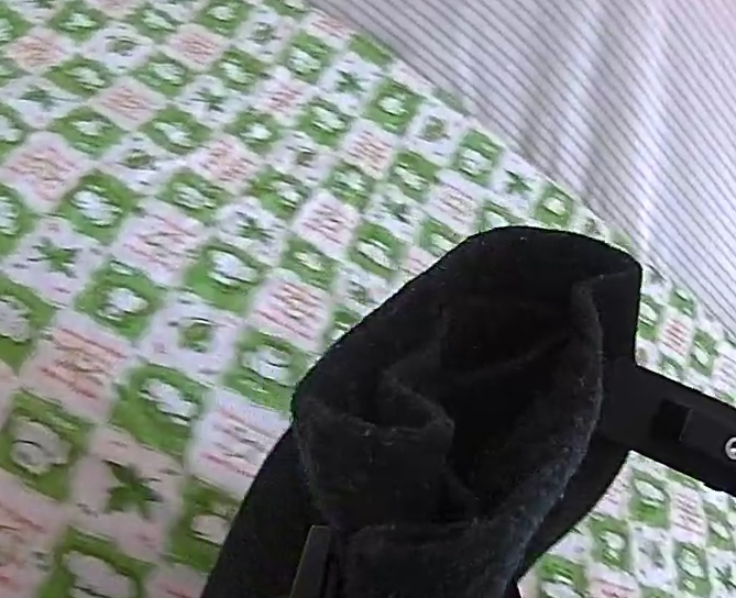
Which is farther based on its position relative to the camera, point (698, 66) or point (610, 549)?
point (698, 66)

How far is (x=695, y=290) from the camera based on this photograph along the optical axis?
2.069 ft

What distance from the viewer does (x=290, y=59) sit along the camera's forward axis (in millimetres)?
505

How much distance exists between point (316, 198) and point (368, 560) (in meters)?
0.379

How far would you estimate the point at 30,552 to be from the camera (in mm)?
210

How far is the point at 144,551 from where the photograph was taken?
237 millimetres

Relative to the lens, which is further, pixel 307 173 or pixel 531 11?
pixel 531 11

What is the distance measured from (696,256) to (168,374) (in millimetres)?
525

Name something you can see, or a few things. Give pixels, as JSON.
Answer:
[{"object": "pants", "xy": [454, 430]}]

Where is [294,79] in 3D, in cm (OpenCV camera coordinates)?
(-5.7, -16.9, 50.2)

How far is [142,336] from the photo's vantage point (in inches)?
12.06

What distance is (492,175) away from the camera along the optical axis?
544 mm

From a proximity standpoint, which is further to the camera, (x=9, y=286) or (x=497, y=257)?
(x=9, y=286)

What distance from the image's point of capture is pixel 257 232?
1.303 feet

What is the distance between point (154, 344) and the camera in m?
0.308

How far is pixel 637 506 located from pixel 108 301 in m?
0.357

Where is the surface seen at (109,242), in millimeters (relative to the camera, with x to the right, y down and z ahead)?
(-133, -31, 332)

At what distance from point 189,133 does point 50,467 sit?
0.822 feet
